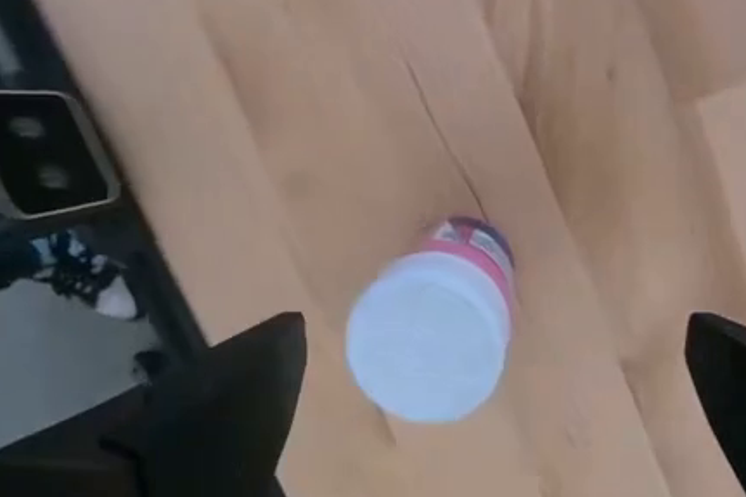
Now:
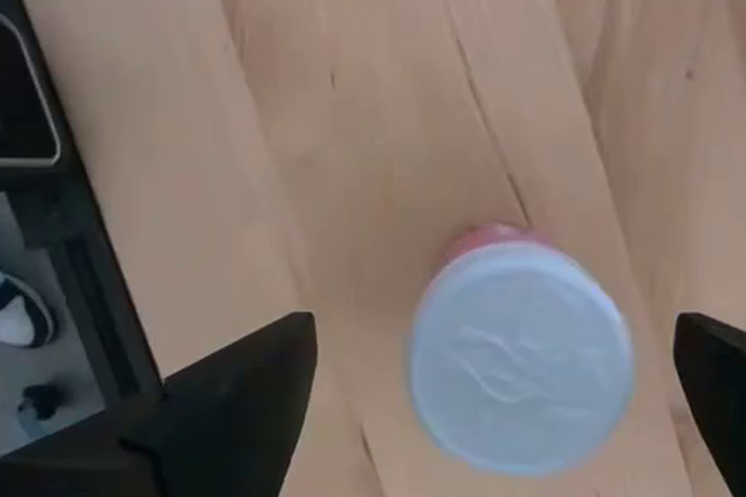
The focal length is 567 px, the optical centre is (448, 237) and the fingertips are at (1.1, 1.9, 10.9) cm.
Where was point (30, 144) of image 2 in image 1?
[90, 191]
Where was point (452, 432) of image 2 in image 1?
[382, 389]
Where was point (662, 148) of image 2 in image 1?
[591, 140]
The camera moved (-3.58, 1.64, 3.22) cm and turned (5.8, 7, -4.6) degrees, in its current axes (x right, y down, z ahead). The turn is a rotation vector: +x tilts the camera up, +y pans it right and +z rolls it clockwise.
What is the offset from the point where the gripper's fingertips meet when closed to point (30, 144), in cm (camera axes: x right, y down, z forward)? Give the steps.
Match in image 1: (90, 191)
Lens distortion: small
Without the rotation = (90, 191) rotated by (-5.8, -7, 4.6) degrees = (-10, 213)
Disparity in y = 213 - 144 = 69 px
Pixels from centre = 213 - 237 = -24 px
Depth = (focal length · move down - pixels from centre · move ahead) / disparity = (567 · 1.64 - (-24) · 3.22) / 69 = (929.88 - (-77.28)) / 69 = 1007.16 / 69 = 14.6 cm
Right of the camera = (x - centre x) · depth / focal length = (30 - 448) · 14.6 / 567 = -10.8 cm
Down from the camera = (y - centre y) · depth / focal length = (144 - 237) · 14.6 / 567 = -2.4 cm
From the fingertips = (right, down, depth) - fingertips = (-10.8, -2.4, 14.6) - (1.1, 1.9, 10.9) = (-11.9, -4.3, 3.7) cm
Between the fingers? no
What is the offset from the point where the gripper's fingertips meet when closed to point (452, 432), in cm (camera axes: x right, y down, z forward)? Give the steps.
Match in image 1: (382, 389)
Lens distortion: small
Without the rotation = (382, 389) rotated by (-5.8, -7, 4.6) degrees = (292, 448)
Disparity in x = 292 - 452 = -160 px
Pixels from centre = 292 - 448 = -156 px
Depth = (focal length · move right - pixels from centre · move ahead) / disparity = (567 · (-3.58) - (-156) · 3.22) / (-160) = (-2029.86 - (-502.32)) / (-160) = -1527.54 / (-160) = 9.5 cm
Right of the camera = (x - centre x) · depth / focal length = (452 - 448) · 9.5 / 567 = 0.1 cm
Down from the camera = (y - centre y) · depth / focal length = (432 - 237) · 9.5 / 567 = 3.3 cm
From the fingertips = (right, down, depth) - fingertips = (0.1, 3.3, 9.5) - (1.1, 1.9, 10.9) = (-1.0, 1.4, -1.4) cm
Between the fingers? yes
